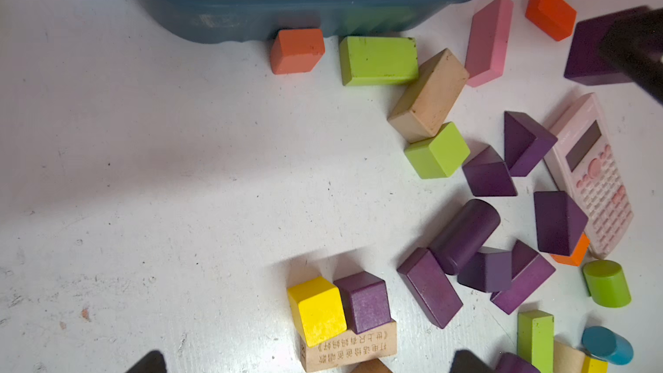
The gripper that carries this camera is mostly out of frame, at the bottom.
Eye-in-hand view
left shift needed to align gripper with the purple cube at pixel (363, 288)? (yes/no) No.
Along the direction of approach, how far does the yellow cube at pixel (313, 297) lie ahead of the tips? 8.0 centimeters ahead.
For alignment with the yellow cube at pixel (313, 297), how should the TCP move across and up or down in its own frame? It's 0.4 centimeters to the right and 4.7 centimeters down.
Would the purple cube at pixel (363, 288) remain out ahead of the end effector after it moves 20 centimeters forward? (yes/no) No.
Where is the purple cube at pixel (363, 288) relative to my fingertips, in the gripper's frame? Using the gripper's own axes, the move from the fingertips to the purple cube at pixel (363, 288) is 3.8 centimeters to the right, 5.1 centimeters down and 9.2 centimeters forward.
